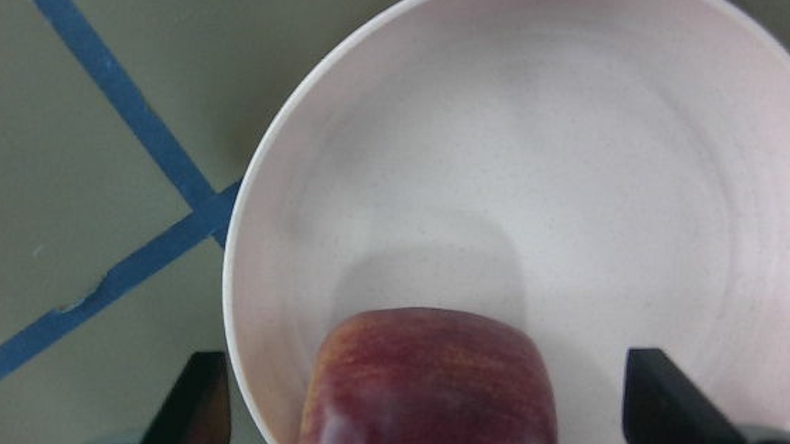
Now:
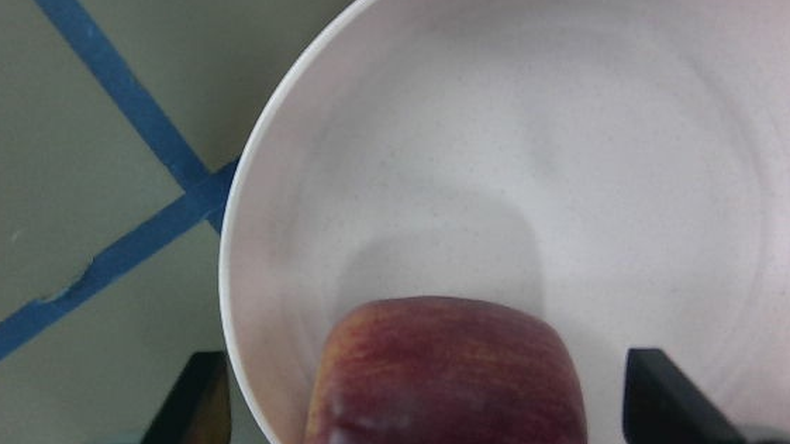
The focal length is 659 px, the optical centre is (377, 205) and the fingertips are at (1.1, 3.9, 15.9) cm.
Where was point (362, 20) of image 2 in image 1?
[355, 53]
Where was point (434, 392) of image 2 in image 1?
[416, 393]
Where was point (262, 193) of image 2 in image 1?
[263, 211]
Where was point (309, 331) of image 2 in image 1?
[306, 341]
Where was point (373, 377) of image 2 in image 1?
[361, 379]
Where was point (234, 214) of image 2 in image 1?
[237, 229]
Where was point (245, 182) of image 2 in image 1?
[248, 200]
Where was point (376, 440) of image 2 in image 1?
[363, 437]
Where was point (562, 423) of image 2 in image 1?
[532, 423]
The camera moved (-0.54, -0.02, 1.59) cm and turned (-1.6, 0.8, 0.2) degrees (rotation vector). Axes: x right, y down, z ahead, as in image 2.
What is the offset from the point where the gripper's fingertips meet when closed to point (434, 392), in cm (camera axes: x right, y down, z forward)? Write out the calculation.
Match in image 1: (416, 393)
Lens distortion: small
Corrected for the turn = (416, 393) rotated by (1.6, -0.8, -0.2) degrees = (407, 373)
Shift in x = 407 − 434 = -27 px
Pixels from centre = 407 − 377 = 30 px
Depth = (focal length × move right − pixels from centre × move ahead) / shift = (659 × (-0.54) − 30 × 1.59) / (-27) = (-355.86 − 47.7) / (-27) = -403.56 / (-27) = 14.9 cm
Right of the camera = (x − centre x) × depth / focal length = (434 − 377) × 14.9 / 659 = 1.3 cm
Down from the camera = (y − centre y) × depth / focal length = (392 − 205) × 14.9 / 659 = 4.2 cm
Offset = (right, down, depth) − fingertips = (1.3, 4.2, 14.9) − (1.1, 3.9, 15.9) = (0.2, 0.3, -1.0) cm
Between the fingers? yes
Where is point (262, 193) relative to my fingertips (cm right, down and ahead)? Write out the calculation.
Match in image 1: (263, 211)
Lens distortion: small
Corrected for the turn = (263, 211) rotated by (1.6, -0.8, -0.2) degrees = (253, 193)
Shift in x = 253 − 262 = -9 px, too small to triangulate
Depth by eye ≈ 17.9 cm
Right of the camera = (x − centre x) × depth / focal length = (262 − 377) × 17.9 / 659 = -3.1 cm
Down from the camera = (y − centre y) × depth / focal length = (193 − 205) × 17.9 / 659 = -0.3 cm
Offset = (right, down, depth) − fingertips = (-3.1, -0.3, 17.9) − (1.1, 3.9, 15.9) = (-4.2, -4.2, 2.0) cm
Between the fingers? no
